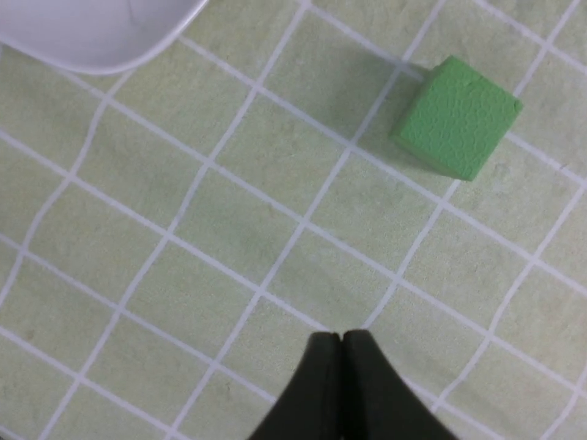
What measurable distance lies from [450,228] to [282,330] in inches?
3.51

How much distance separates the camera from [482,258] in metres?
0.248

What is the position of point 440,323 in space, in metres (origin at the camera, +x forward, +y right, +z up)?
(0.251, 0.067, -0.047)

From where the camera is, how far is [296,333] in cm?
25.3

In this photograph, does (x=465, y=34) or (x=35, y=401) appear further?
(x=35, y=401)

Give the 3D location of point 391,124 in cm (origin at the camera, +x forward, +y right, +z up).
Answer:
(24.5, 4.3, 4.2)

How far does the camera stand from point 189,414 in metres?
0.258

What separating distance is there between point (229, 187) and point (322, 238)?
4.7cm

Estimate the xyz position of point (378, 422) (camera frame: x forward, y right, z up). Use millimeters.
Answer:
(79, 12, -29)

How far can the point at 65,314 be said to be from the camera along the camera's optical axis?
0.255 meters

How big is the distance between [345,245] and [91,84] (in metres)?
0.131

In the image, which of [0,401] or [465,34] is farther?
[0,401]

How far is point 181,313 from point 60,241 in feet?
0.204

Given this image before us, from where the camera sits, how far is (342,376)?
0.311 ft

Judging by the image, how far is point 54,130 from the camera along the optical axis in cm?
24.8

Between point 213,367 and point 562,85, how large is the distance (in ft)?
0.657

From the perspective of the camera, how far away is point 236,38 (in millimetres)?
244

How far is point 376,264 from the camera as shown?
0.817 ft

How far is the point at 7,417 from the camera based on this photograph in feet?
0.859

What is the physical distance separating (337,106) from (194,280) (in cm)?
10.0
